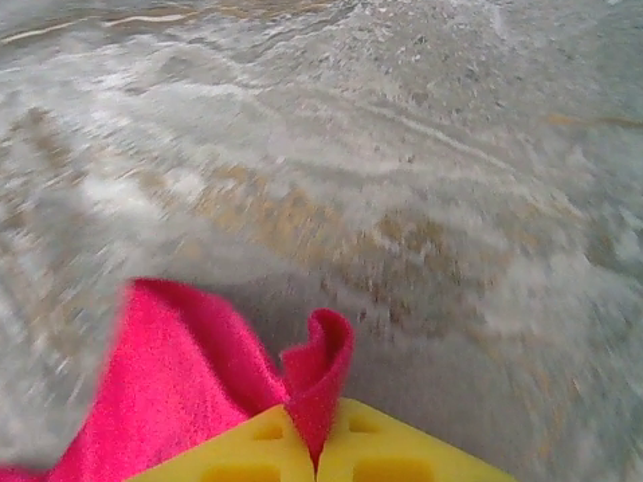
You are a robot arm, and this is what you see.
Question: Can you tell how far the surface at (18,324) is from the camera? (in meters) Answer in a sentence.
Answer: From where the picture was taken, the surface at (18,324) is about 0.228m away.

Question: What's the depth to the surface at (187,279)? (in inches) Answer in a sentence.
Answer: Relative to the camera, the surface at (187,279) sits at a depth of 8.4in.

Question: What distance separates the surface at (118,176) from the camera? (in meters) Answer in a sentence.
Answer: The estimated depth of the surface at (118,176) from the camera is 0.218m.

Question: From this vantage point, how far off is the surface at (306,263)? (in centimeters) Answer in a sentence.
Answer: The range from the camera to the surface at (306,263) is 20.5cm.

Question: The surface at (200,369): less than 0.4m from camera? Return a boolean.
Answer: True

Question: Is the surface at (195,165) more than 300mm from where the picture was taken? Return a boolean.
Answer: False

